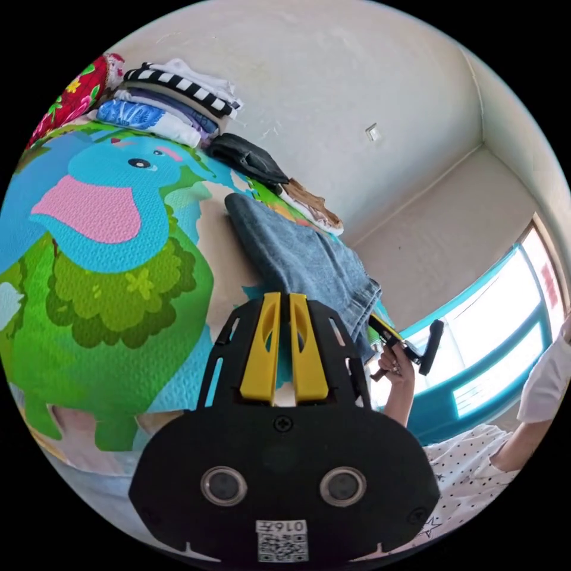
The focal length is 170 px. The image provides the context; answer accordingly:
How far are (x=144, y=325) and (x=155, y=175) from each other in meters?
0.30

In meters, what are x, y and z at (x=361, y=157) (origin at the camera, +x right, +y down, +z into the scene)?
(0.564, -1.001, 0.941)

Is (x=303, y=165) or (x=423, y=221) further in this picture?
(x=423, y=221)

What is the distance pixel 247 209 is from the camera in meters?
0.26

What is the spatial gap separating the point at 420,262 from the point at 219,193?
6.527 ft

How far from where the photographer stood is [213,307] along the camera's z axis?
17.7 centimetres

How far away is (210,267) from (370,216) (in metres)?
1.91

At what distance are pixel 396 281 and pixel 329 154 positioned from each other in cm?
147.1

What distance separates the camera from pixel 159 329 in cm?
12.2

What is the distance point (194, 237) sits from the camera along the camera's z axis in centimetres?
20.9

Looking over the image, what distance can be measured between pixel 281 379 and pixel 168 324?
141mm

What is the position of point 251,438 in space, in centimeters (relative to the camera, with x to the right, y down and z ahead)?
(-1.1, 4.7, 4.1)

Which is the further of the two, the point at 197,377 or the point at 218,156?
the point at 218,156

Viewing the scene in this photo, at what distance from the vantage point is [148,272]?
0.452ft

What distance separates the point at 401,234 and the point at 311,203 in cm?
146.3

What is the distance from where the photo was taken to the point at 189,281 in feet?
0.56

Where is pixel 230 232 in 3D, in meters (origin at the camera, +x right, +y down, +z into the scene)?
(-0.100, -0.106, 0.277)

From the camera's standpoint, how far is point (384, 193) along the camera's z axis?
1326 mm

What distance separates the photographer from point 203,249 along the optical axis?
0.689 feet

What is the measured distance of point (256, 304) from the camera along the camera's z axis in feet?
0.35

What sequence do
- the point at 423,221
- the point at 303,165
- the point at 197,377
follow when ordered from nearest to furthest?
1. the point at 197,377
2. the point at 303,165
3. the point at 423,221

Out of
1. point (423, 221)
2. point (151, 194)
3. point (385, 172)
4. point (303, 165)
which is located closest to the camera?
point (151, 194)

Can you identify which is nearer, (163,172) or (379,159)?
(163,172)
